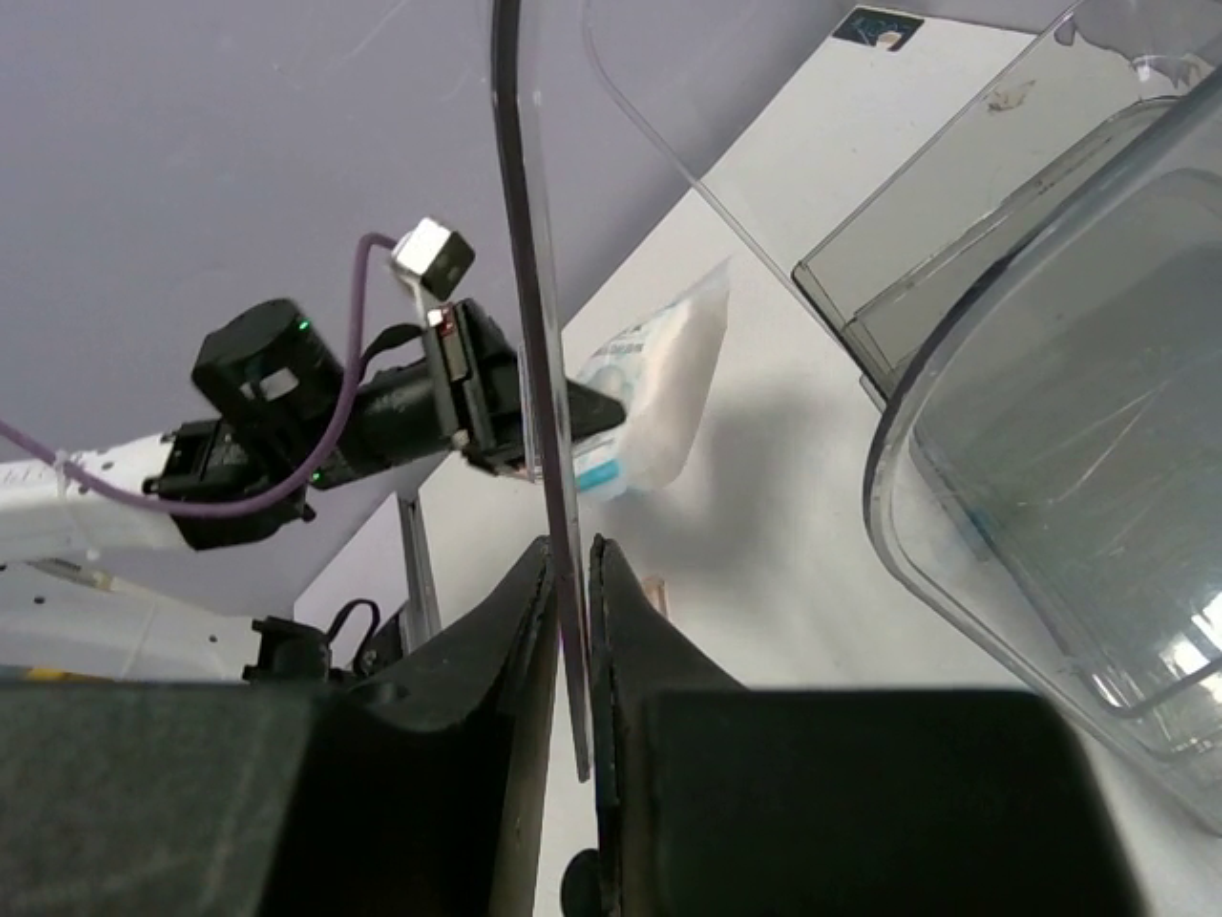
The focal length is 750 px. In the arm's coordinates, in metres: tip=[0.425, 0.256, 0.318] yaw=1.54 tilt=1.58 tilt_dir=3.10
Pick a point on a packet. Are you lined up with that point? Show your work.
Packet: at (659, 383)
Where the gripper would land if lowered vertically: (1041, 843)
Offset right in the picture ≈ -0.079 m
Offset up in the picture ≈ 0.215 m
Picture right, in the arm's axes = (cos(yaw), sin(yaw)) = (cos(1.54), sin(1.54)) = (0.031, 1.000)
Picture up, in the arm's axes = (-sin(yaw), cos(yaw)) = (-1.000, 0.031)
Move = offset right × picture right + offset up × picture up = -0.079 × (0.031, 1.000) + 0.215 × (-1.000, 0.031) = (-0.217, -0.072) m
New position = tip + move = (0.425, 0.256) + (-0.217, -0.072) = (0.208, 0.184) m
Length of the move = √((-0.217)² + (-0.072)²) = 0.229 m
Lined up (within 0.02 m)? 0.229 ≥ 0.02, so no
